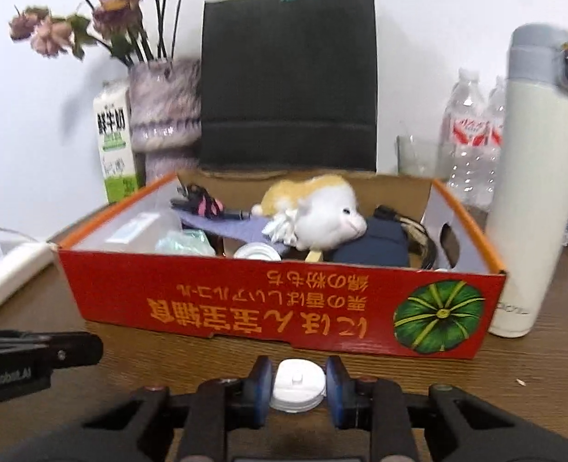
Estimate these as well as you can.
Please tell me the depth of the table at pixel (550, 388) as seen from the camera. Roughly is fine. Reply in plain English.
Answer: The depth of the table at pixel (550, 388) is 160 mm.
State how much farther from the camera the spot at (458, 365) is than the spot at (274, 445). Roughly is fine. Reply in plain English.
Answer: The depth gap between the spot at (274, 445) and the farther spot at (458, 365) is 42 mm.
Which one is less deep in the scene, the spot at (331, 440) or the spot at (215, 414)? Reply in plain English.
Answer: Comparing the spot at (331, 440) and the spot at (215, 414), the smaller distance from the camera belongs to the spot at (215, 414).
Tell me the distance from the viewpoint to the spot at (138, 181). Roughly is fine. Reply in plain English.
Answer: Looking through the camera, the spot at (138, 181) is about 571 mm away.
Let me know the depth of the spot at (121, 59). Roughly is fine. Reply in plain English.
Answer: The spot at (121, 59) sits 460 mm from the camera.
